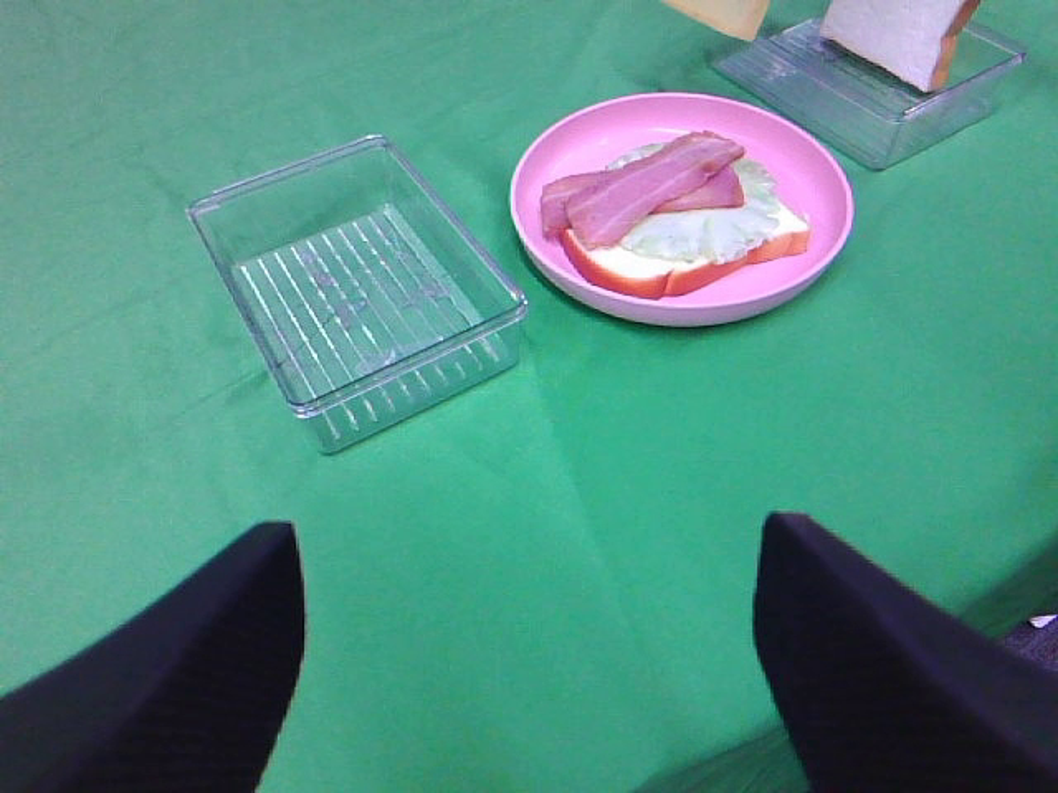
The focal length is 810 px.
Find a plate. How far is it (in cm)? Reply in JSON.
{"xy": [589, 139], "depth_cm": 57.2}
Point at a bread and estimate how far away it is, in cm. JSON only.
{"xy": [910, 37], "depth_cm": 60.7}
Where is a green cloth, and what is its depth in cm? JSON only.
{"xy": [531, 557], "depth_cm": 38.7}
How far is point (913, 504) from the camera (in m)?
0.397
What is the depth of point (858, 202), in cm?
54.3
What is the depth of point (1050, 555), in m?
0.389
